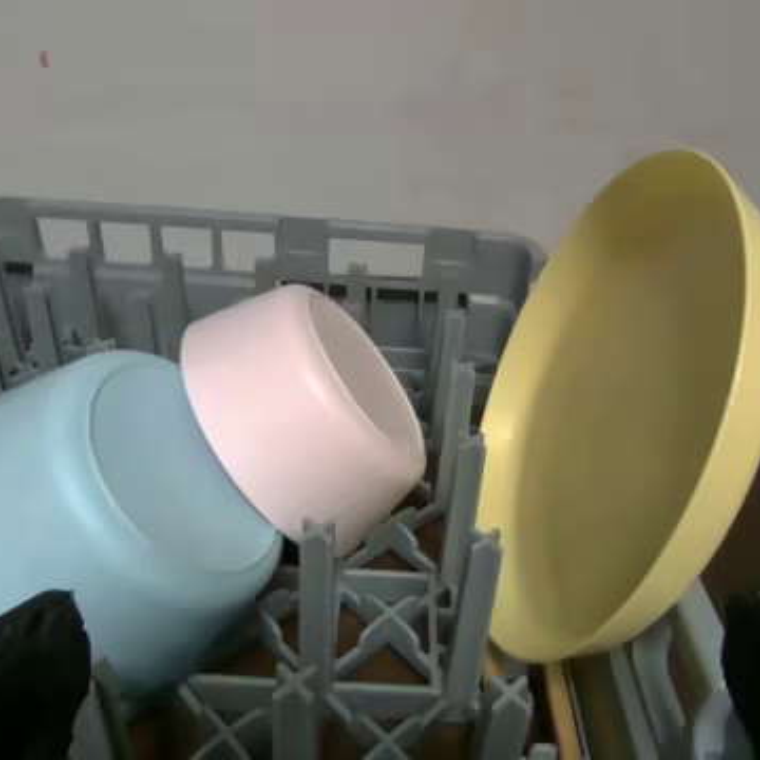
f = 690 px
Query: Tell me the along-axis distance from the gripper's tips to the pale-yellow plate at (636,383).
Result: About 165 millimeters
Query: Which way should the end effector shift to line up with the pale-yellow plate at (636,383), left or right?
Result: Right
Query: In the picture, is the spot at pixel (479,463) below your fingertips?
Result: No
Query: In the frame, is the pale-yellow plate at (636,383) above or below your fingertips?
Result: Above
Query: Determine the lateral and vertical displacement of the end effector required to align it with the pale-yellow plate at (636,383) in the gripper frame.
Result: Right: 93 millimeters; down: 44 millimeters
